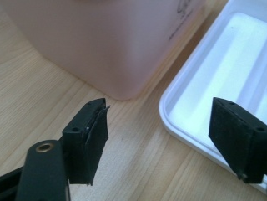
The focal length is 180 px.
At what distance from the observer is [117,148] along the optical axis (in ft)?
0.58

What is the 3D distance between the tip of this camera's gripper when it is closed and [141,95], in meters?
0.09

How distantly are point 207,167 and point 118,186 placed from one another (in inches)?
3.31

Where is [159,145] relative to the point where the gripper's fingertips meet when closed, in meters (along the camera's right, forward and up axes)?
(0.011, 0.064, -0.037)

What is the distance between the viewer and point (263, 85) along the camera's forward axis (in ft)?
0.66

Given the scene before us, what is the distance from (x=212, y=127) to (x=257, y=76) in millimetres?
154

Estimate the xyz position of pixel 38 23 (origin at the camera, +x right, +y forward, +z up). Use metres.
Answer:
(-0.081, 0.157, 0.066)

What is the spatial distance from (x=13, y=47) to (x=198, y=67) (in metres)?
0.23

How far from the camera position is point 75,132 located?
0.07 meters

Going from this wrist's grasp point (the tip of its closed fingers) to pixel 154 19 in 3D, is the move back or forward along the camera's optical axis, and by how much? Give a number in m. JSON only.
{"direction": "forward", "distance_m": 0.029}

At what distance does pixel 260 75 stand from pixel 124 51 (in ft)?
0.57

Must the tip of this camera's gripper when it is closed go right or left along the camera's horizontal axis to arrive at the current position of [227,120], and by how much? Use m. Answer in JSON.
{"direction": "right", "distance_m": 0.030}

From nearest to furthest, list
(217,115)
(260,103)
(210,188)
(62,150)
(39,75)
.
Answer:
1. (62,150)
2. (217,115)
3. (210,188)
4. (260,103)
5. (39,75)

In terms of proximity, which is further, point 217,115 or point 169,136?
point 169,136

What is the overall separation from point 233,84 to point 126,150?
0.14m

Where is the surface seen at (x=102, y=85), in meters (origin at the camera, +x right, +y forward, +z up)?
(-0.032, 0.188, 0.015)

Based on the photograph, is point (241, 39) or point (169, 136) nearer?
point (169, 136)

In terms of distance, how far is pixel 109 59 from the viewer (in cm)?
14.3

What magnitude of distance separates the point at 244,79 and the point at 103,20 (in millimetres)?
176

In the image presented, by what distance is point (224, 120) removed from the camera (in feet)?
0.28

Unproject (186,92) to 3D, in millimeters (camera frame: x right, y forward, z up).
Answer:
(59, 199, 9)

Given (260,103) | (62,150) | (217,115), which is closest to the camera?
(62,150)

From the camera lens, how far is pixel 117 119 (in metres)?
0.19

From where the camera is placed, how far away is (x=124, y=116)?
192 millimetres

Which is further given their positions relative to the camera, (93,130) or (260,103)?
(260,103)

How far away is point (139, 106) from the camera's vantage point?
0.20m

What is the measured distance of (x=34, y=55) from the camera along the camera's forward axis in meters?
0.23
